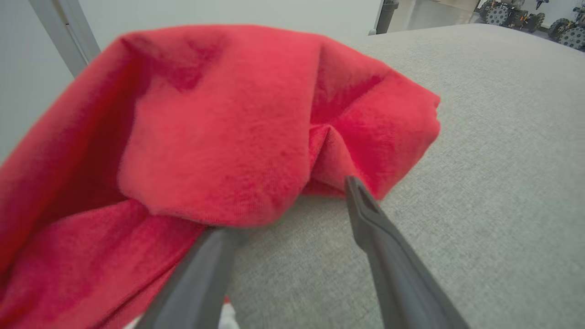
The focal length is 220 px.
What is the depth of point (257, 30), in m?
0.088
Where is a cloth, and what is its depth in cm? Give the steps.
Location: (216, 120)
Opposite edges: (130, 33), (225, 224)
Size in pixels = √((225 - 130)² + (224 - 33)²) = 213 px
Actual size ≈ 7.1 cm
Depth = focal length · actual size / size in pixels = 220 · 7.1 / 213 = 7.3 cm
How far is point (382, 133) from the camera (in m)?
0.115
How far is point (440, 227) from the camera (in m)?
0.134
